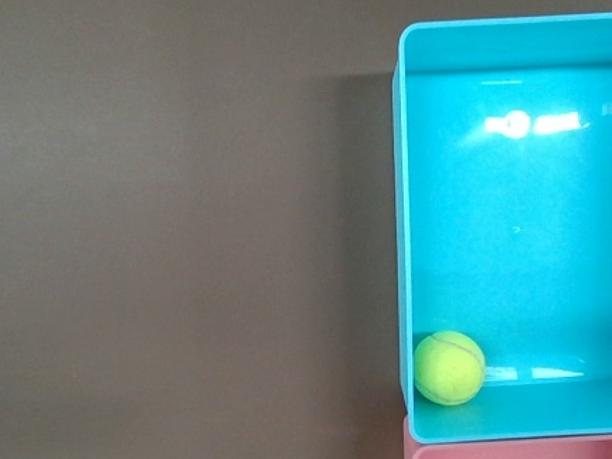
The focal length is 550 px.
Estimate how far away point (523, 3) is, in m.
0.480
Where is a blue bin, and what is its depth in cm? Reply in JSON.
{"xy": [560, 138], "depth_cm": 50.1}
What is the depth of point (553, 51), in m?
0.452
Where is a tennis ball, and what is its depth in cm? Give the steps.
Position in the image: (451, 364)
Endpoints: (449, 332), (449, 404)
Size in pixels = 404 − 332 = 72 px
Actual size ≈ 6.5 cm
Distance from the camera = focal length × actual size / size in pixels = 550 × 6.5 / 72 = 49.7 cm
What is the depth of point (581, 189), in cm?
50.9
